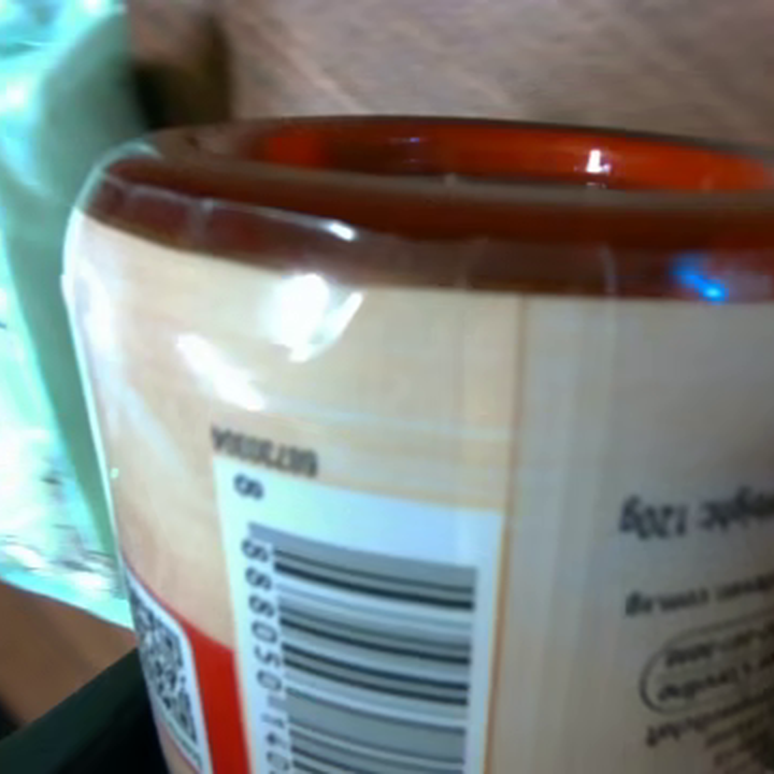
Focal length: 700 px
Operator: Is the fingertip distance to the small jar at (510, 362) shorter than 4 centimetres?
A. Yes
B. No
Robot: B
